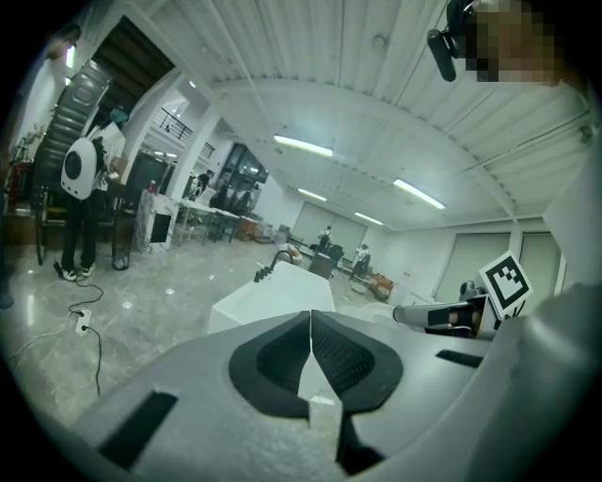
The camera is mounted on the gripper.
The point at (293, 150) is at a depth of 126.6in.
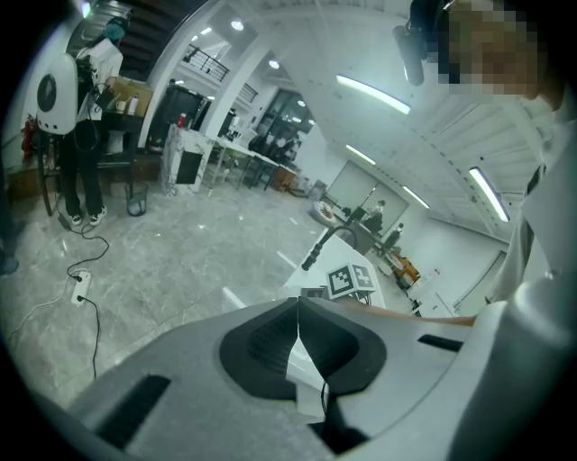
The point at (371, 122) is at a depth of 95.6in.
